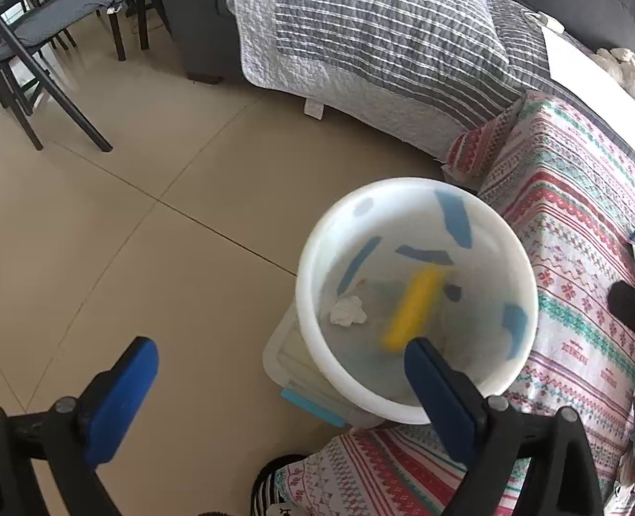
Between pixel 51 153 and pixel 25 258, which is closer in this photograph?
pixel 25 258

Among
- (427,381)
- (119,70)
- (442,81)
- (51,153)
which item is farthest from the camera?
(119,70)

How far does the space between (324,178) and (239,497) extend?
61.6 cm

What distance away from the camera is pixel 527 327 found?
0.581ft

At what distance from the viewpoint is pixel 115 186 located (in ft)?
1.895

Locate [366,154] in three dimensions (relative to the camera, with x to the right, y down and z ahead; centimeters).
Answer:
(11.1, -22.7, 63.4)

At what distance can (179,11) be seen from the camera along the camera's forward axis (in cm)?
49.9

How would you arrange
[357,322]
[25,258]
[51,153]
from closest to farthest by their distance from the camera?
[357,322] < [25,258] < [51,153]

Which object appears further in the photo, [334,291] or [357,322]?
[357,322]

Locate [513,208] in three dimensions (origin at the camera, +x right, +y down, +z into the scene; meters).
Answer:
(0.219, -0.053, 0.281)

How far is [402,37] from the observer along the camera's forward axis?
38.6 centimetres

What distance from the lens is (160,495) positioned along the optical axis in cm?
34.2

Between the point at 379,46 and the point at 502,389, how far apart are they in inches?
20.34

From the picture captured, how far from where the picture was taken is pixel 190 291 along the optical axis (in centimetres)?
49.4

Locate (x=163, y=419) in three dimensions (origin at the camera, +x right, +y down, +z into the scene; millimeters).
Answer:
(-248, 271, 401)

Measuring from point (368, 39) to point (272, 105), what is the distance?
343 millimetres

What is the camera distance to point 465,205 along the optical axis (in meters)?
0.231

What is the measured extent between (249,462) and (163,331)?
266 mm

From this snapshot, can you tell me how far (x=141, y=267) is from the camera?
50.3 cm

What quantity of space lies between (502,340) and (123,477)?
59.5 centimetres

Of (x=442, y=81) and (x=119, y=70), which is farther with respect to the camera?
(x=119, y=70)

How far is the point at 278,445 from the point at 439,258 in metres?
0.362

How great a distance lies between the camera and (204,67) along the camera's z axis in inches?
25.99
